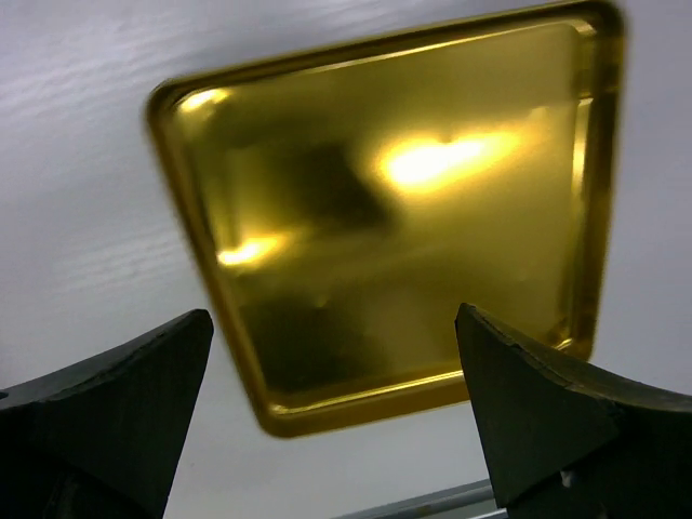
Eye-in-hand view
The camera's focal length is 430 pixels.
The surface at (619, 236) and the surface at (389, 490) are 19.9 centimeters apart.
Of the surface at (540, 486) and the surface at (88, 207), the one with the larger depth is the surface at (88, 207).
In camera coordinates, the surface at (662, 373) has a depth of 25.5 centimeters.
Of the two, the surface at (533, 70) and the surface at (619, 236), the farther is the surface at (619, 236).
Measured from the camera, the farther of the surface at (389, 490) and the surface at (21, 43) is the surface at (389, 490).
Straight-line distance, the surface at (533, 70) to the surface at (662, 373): 20.4 centimeters.
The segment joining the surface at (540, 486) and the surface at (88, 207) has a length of 17.9 centimeters.
